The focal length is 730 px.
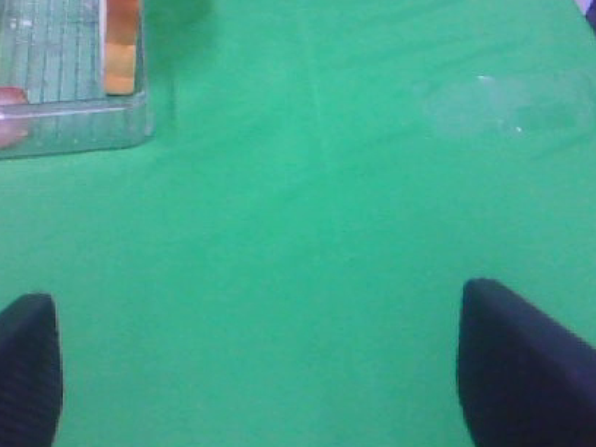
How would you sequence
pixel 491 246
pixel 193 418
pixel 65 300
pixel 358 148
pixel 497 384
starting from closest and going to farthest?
pixel 497 384 → pixel 193 418 → pixel 65 300 → pixel 491 246 → pixel 358 148

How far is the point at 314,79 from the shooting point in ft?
1.577

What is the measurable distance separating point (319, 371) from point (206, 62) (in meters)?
0.226

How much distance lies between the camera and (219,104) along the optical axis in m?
0.464

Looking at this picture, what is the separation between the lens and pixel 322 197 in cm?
42.8

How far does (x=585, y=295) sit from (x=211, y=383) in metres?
0.200

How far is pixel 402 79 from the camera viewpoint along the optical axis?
48.4cm

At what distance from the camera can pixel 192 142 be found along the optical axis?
17.57 inches

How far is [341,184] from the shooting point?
0.434 m

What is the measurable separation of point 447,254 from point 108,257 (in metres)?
0.186

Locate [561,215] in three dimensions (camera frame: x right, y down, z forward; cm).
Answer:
(14.9, -0.6, 43.1)

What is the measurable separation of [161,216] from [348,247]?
0.352 ft

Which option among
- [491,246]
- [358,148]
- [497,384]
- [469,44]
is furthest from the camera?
[469,44]

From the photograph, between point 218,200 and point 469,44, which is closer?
point 218,200

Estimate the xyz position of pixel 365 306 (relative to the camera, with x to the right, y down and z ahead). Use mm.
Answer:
(35, 43, 392)

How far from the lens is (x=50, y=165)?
432 mm

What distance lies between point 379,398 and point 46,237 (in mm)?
198

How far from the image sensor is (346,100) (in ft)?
1.546

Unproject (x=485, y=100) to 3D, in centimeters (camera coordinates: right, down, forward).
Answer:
(12.1, -8.0, 47.7)

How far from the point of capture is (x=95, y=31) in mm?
497

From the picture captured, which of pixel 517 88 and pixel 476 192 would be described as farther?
pixel 517 88

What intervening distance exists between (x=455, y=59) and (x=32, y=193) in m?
0.289

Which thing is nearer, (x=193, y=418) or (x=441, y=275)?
(x=193, y=418)
